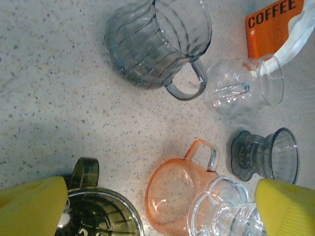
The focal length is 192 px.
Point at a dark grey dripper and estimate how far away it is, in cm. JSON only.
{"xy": [266, 157], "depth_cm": 29.1}
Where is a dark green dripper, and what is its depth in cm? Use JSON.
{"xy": [98, 216], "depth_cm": 17.7}
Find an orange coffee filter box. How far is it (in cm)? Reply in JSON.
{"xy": [273, 25], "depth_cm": 36.6}
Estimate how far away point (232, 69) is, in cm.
29.0
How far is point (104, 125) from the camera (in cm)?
23.1
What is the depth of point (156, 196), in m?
0.252
